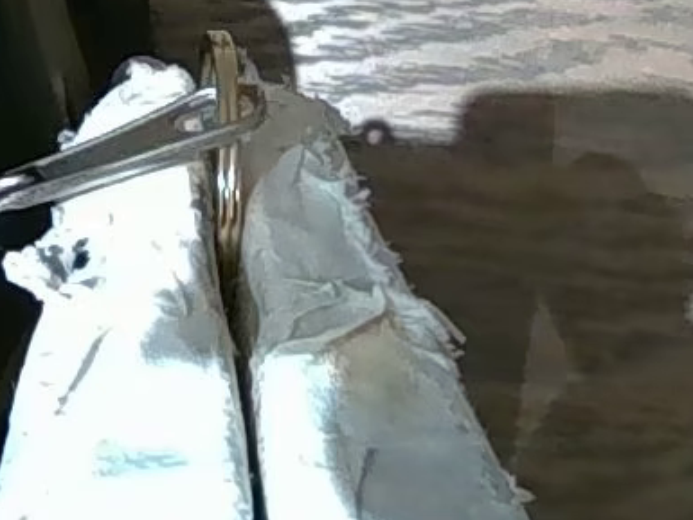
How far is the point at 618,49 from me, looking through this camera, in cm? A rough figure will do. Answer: 28 cm or so.
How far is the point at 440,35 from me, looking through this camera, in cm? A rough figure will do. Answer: 28 cm or so.
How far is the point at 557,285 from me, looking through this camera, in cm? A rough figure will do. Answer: 28 cm or so.
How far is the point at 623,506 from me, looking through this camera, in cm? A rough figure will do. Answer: 28 cm or so.
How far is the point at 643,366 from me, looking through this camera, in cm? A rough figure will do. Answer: 28 cm or so.
